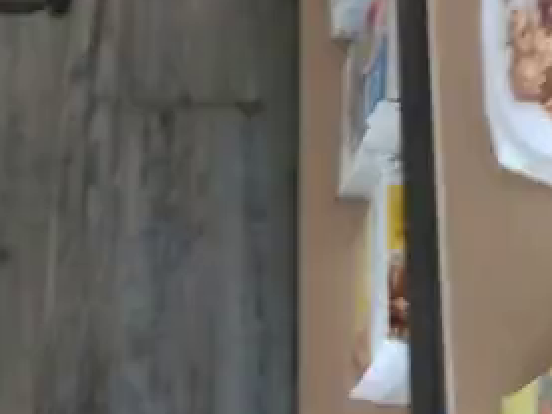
Operator: How far away from the viewer does the point at (146, 283) sit? I need it in mm.
Robot: roughly 1099 mm
Operator: How much greater is the camera distance to the point at (114, 56) than to the point at (443, 215)? I need it in mm.
Robot: roughly 814 mm
Operator: depth from camera for the point at (164, 26)
I need it in mm.
Robot: roughly 1194 mm
Operator: Along the optical axis, what's the offset from the point at (341, 329) to the point at (26, 26)? I need it in mm.
Robot: roughly 166 mm
Operator: Estimate the distance that separates the point at (164, 26) and the point at (146, 283). I need it in mm.
Robot: roughly 269 mm
